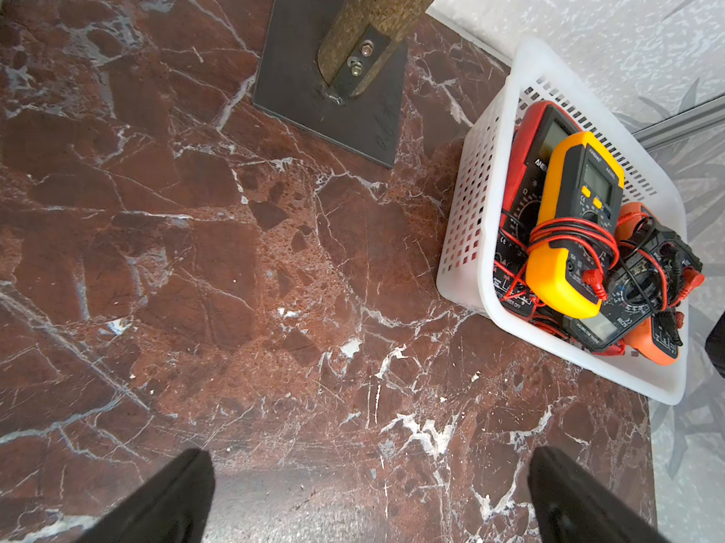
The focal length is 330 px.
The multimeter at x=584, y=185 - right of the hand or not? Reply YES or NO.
YES
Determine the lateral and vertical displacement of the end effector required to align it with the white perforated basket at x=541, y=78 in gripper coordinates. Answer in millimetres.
176 right, 105 up
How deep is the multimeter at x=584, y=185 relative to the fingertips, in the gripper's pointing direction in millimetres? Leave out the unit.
213
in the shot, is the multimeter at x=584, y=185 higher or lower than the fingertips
higher
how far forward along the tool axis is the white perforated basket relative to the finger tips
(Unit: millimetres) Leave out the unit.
326
